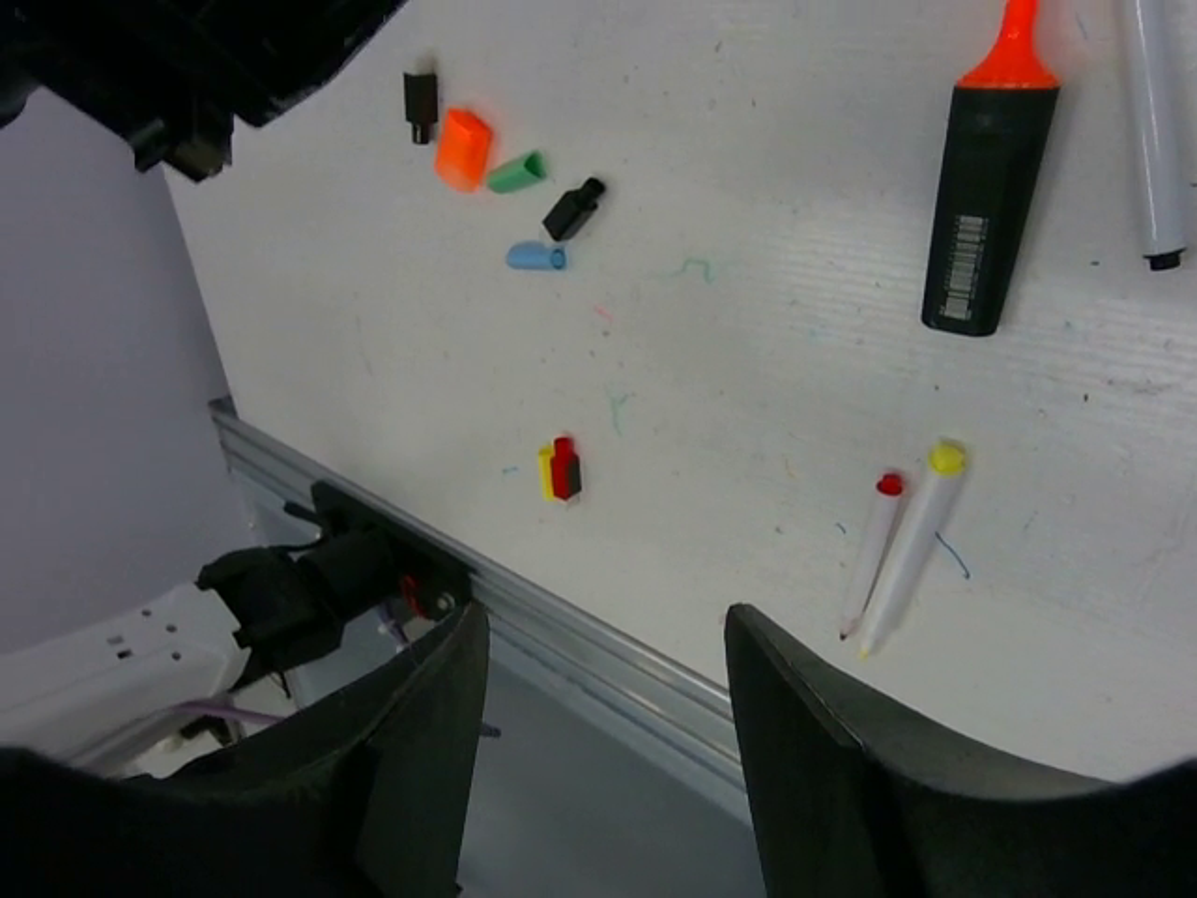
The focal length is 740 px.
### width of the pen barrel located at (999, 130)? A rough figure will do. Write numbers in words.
Twenty-six millimetres

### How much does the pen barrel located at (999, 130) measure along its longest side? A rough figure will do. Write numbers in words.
Seventy-one millimetres

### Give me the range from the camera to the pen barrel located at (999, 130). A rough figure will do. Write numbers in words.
Two hundred four millimetres

